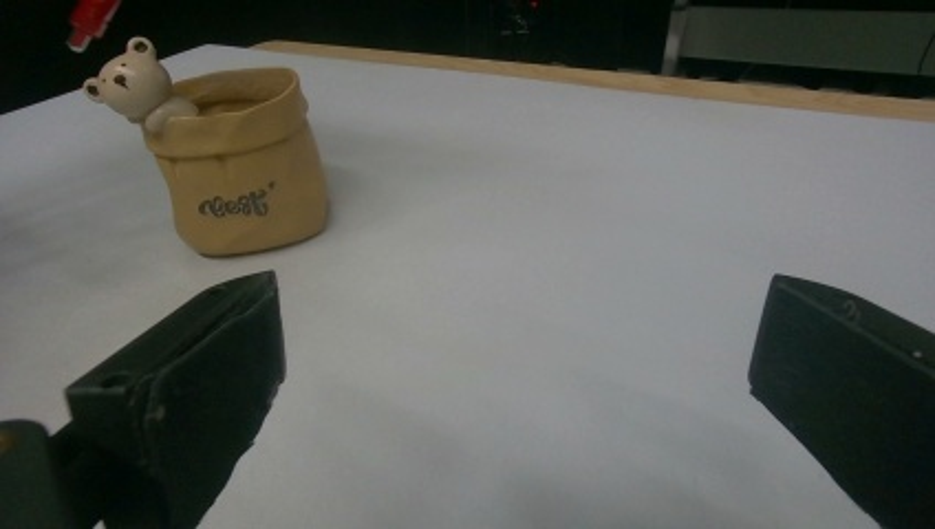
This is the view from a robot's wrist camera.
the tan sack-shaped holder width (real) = 7.1 cm
